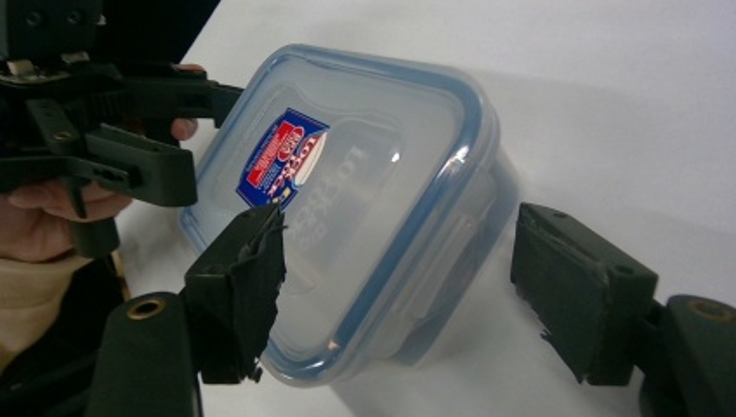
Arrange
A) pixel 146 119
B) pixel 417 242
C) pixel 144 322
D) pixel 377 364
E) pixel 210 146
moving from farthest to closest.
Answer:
pixel 146 119 > pixel 210 146 > pixel 377 364 > pixel 417 242 > pixel 144 322

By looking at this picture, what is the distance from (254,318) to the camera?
0.072 m

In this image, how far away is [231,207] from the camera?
132 millimetres

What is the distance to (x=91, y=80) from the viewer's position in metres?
0.183

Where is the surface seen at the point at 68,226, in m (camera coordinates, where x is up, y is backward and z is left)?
(-0.011, -0.215, 0.172)

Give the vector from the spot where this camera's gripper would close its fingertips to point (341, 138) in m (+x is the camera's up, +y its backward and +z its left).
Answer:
(0.028, -0.002, 0.017)

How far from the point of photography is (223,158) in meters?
0.155

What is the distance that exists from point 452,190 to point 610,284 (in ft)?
0.119

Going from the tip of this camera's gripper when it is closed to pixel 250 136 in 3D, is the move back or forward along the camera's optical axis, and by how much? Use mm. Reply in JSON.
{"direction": "forward", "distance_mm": 35}

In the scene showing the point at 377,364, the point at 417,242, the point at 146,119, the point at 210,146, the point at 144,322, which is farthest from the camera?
the point at 146,119

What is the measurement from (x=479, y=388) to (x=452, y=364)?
1.1cm

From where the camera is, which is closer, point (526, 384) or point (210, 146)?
point (526, 384)

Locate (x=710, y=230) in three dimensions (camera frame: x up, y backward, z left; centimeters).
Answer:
(-0.6, -9.5, -8.7)

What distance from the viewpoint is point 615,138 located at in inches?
4.60

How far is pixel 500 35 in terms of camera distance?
160mm

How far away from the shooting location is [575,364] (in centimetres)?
7.4

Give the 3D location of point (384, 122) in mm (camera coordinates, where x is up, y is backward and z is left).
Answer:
(24, -106, -5)

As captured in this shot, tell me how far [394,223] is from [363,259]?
0.012 metres

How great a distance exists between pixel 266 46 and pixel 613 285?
0.300 meters

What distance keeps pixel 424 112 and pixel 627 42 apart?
0.274 feet

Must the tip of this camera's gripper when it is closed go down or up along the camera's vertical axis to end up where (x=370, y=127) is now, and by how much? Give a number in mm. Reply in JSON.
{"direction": "up", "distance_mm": 30}

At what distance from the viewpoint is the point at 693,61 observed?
112 millimetres

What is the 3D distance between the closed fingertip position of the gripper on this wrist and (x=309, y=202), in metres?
0.027

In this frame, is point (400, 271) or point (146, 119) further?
point (146, 119)

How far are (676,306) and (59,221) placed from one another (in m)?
0.274

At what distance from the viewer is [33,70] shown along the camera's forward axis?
176 millimetres
